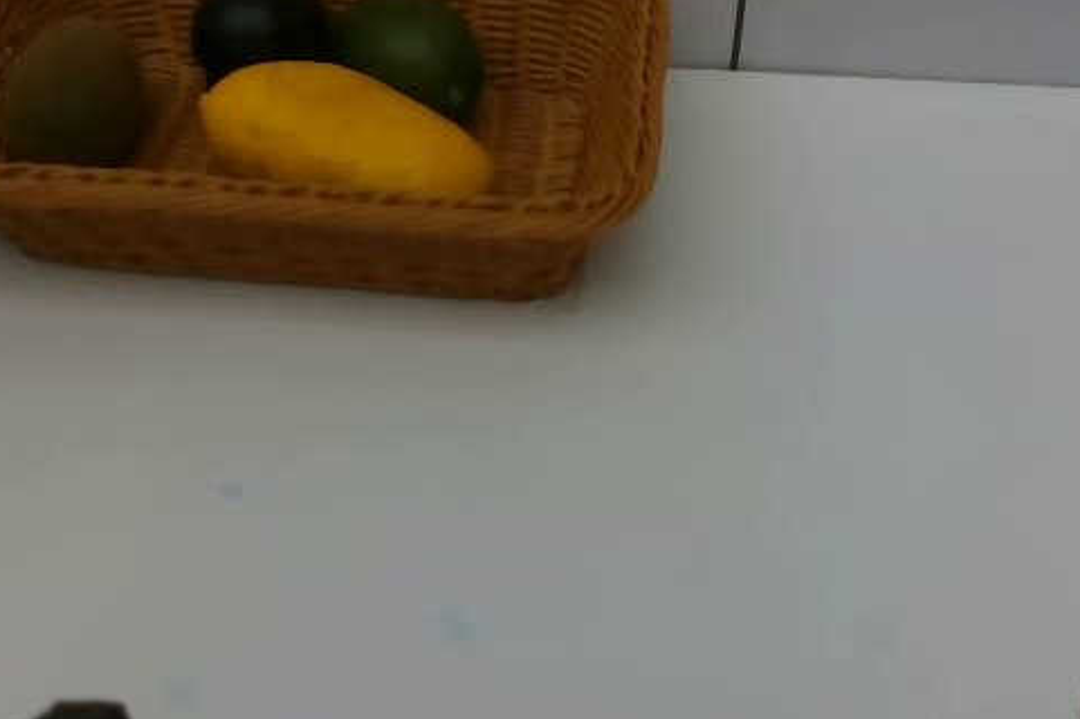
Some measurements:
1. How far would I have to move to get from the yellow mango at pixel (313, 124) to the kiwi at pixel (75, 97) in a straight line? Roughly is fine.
10 centimeters
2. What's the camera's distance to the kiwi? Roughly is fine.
55 centimeters
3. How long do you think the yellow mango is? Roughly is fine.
11 centimeters
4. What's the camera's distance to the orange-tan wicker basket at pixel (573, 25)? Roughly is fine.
65 centimeters
